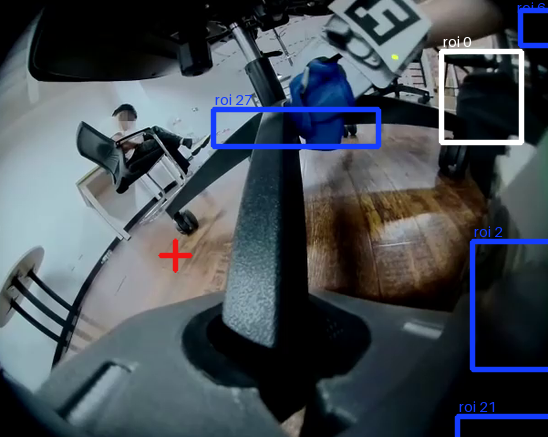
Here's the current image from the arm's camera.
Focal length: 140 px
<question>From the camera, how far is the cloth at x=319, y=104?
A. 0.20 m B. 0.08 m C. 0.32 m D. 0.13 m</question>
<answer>D. 0.13 m</answer>
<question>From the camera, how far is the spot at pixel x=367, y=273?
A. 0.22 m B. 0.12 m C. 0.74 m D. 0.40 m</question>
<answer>B. 0.12 m</answer>
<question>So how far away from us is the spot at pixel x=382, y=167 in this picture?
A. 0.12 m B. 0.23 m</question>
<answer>B. 0.23 m</answer>
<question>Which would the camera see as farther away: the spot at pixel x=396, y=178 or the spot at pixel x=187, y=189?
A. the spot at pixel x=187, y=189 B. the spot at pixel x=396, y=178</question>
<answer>A. the spot at pixel x=187, y=189</answer>
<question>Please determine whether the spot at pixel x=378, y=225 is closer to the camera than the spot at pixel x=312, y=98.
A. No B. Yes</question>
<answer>A. No</answer>
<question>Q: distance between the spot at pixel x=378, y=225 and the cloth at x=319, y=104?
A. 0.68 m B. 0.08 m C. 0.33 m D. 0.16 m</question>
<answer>D. 0.16 m</answer>
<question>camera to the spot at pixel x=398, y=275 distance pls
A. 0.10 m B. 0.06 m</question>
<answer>A. 0.10 m</answer>
